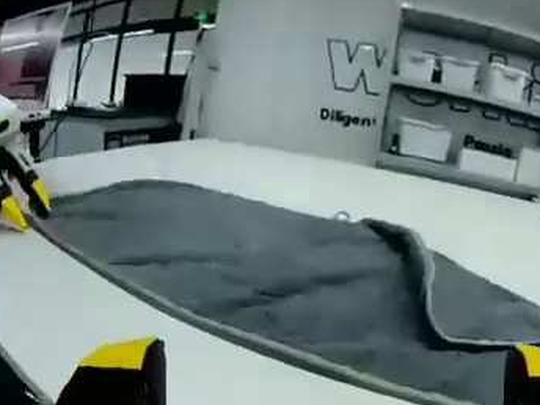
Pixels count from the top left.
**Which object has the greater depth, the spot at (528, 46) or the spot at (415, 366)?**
the spot at (528, 46)

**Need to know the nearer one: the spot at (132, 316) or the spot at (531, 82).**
the spot at (132, 316)

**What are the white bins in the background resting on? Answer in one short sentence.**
The white bins are on shelves.

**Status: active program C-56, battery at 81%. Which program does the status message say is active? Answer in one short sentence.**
The active program is C-56.

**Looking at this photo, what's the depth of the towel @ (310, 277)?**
about 13.3 inches

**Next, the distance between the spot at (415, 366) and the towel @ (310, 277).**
about 6.0 inches

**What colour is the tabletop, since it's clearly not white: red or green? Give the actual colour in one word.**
White

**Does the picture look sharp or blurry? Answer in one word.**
Blurry

